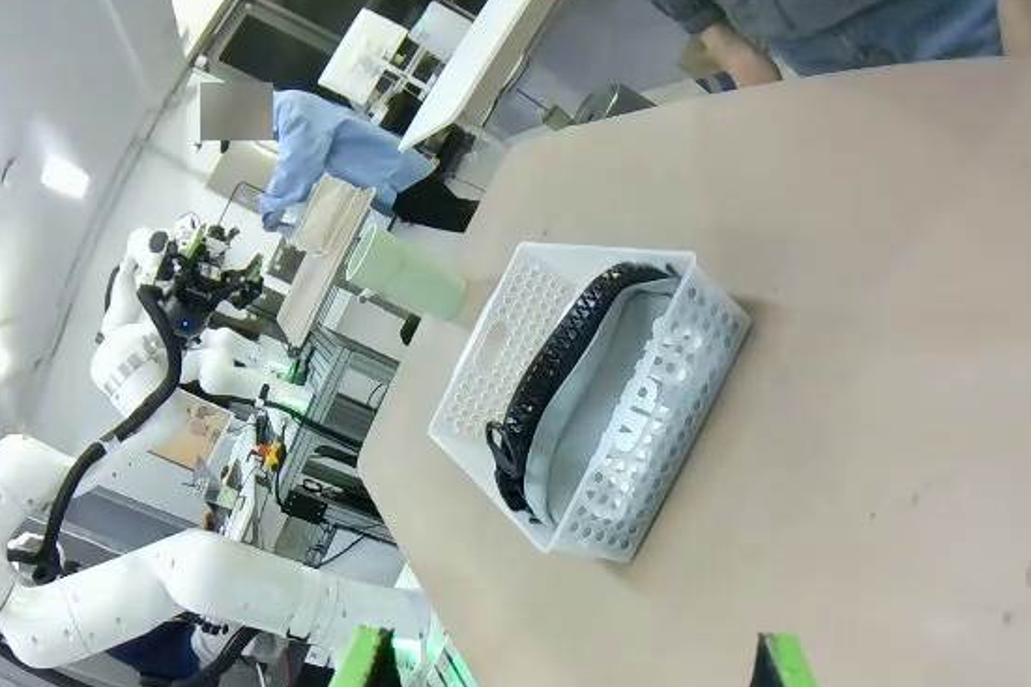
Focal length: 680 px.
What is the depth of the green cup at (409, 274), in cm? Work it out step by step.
Real size ≈ 8.1 cm
Endpoints: (393, 303), (422, 253)
Size in the image = √((422 - 393)² + (303 - 253)²) = 58 px
Depth = focal length · real size / size in the image = 680 · 8.1 / 58 = 95.0 cm
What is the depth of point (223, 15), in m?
4.214
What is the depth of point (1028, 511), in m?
0.249
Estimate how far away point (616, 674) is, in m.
0.434
